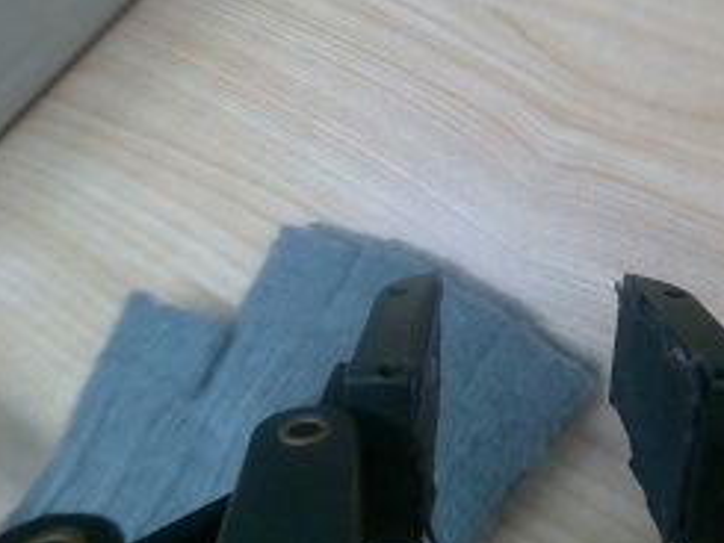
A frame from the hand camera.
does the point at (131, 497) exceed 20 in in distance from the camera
No.

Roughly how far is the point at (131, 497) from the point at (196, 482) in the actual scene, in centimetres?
1.8 cm.

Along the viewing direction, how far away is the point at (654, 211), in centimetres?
17.5 cm.

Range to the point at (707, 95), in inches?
7.4 in.

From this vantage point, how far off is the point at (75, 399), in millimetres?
200 mm.

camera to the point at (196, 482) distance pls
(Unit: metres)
0.170 m.

